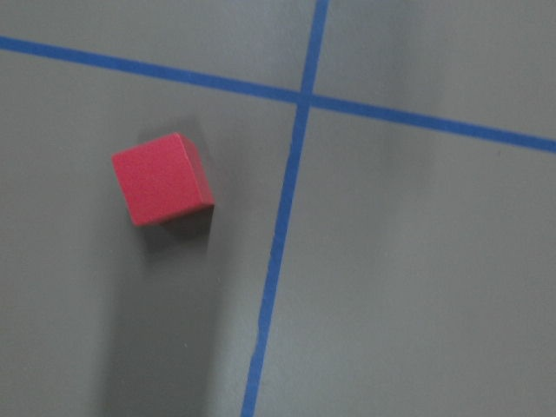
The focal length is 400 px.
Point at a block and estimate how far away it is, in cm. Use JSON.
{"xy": [161, 175], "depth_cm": 27.1}
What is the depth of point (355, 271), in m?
0.325
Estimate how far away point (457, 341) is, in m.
0.326
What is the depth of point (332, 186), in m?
0.323
